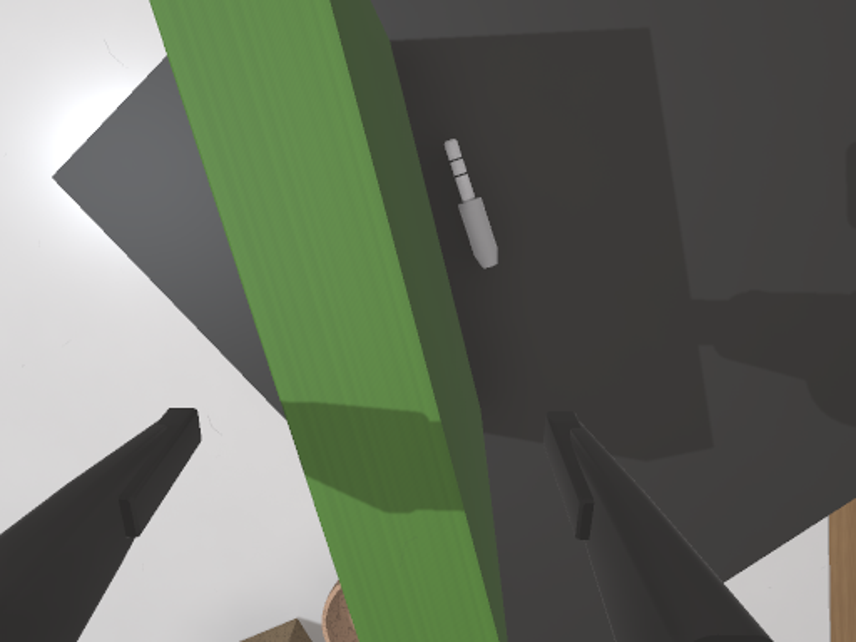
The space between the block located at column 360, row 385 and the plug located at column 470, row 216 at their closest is 13 mm.
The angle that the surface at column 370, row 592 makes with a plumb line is 90°.
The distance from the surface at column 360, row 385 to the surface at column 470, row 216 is 176 mm.
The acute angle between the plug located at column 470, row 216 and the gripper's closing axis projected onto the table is 70°.
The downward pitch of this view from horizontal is 76°.
